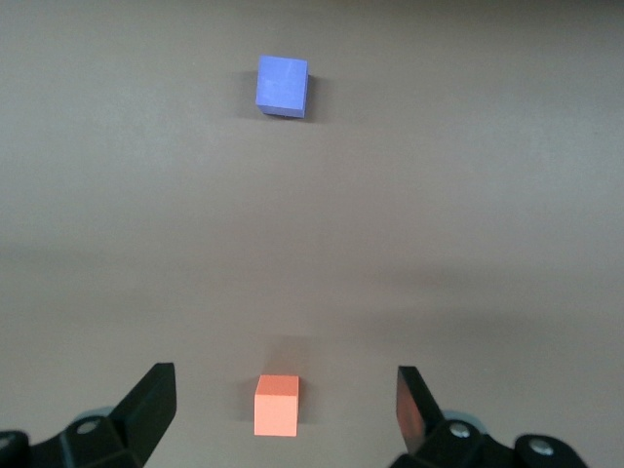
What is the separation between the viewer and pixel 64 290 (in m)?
0.560

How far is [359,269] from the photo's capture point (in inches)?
21.95

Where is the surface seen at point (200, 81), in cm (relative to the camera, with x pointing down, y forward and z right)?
(-21.3, 51.9, -15.8)

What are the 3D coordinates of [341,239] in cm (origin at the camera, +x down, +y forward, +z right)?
(0.6, 55.1, 4.0)

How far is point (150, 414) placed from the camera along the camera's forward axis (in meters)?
0.127

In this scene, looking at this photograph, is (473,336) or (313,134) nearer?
(313,134)

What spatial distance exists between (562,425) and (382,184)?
1.581 ft

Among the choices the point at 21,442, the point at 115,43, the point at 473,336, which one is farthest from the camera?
the point at 473,336

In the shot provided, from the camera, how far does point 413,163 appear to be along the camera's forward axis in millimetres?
536

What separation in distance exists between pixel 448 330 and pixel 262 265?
0.298 meters

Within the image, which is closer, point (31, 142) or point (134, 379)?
point (31, 142)

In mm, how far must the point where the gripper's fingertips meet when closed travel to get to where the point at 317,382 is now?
453

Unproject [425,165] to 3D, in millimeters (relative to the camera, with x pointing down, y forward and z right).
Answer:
(-100, 537, 158)

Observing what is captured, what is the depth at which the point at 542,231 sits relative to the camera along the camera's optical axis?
55.1 centimetres

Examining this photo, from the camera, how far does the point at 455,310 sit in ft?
1.862

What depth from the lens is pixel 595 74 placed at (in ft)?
1.707

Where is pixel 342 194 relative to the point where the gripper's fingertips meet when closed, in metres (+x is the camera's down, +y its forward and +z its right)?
(-0.119, 0.378, 0.051)

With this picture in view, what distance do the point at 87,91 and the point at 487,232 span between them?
0.604 metres

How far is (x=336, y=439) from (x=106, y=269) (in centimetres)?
44.2

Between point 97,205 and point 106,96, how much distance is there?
0.154 meters

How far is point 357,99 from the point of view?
0.524m

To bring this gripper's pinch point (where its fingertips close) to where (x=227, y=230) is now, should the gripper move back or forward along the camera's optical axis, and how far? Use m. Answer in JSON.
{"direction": "forward", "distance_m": 0.385}

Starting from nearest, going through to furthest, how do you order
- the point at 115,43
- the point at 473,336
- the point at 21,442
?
1. the point at 21,442
2. the point at 115,43
3. the point at 473,336

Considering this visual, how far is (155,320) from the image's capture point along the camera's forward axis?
0.568 metres

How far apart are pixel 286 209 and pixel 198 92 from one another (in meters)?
0.202

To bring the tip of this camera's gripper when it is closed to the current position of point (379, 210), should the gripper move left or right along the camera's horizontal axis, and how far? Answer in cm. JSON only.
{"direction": "right", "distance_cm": 10.5}

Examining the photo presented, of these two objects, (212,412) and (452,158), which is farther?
(212,412)
